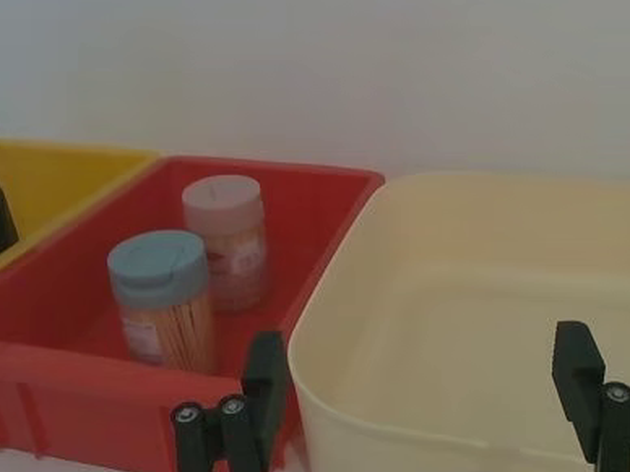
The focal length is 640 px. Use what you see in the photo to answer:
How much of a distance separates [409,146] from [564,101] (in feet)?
0.429

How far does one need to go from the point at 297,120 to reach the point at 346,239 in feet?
0.730

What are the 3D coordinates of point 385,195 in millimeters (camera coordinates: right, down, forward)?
(47, -27, 425)

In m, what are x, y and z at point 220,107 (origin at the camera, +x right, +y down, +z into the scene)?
(-0.083, -0.113, 0.572)

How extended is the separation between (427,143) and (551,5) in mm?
146

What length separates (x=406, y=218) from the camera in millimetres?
445

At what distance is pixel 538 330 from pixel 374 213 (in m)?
0.130

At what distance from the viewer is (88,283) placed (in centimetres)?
43.0

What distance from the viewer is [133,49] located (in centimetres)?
57.2

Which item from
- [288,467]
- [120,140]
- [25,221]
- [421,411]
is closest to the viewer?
[288,467]

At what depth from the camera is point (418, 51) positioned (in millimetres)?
496

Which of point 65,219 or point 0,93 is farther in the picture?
point 0,93

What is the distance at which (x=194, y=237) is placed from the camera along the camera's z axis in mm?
362

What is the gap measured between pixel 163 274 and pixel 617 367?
264mm

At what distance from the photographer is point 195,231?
0.411 m

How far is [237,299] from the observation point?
0.433 m

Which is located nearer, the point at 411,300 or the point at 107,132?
the point at 411,300

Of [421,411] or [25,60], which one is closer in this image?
[421,411]

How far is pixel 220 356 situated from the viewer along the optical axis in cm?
40.1

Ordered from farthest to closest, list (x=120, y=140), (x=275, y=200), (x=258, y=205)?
(x=120, y=140) → (x=275, y=200) → (x=258, y=205)

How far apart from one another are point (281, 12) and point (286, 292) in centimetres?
22.8

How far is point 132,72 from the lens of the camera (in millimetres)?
582

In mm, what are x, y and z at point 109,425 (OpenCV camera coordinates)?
(-94, 87, 313)
